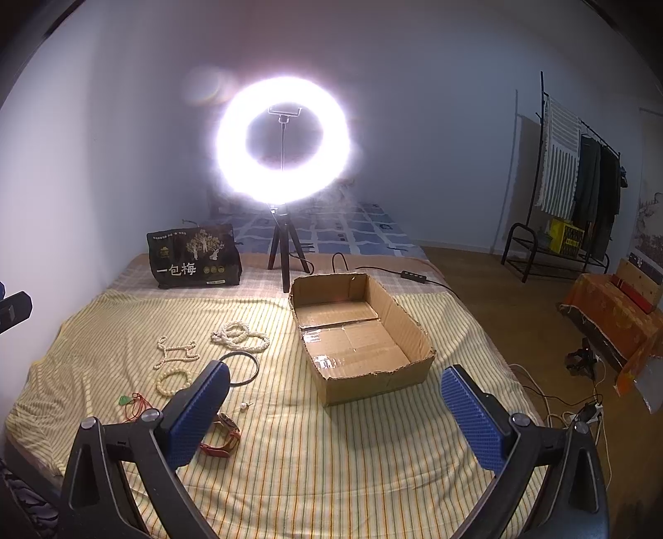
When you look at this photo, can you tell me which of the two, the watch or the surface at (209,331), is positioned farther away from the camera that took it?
surface at (209,331)
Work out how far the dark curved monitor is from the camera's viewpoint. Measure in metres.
no dark curved monitor in view
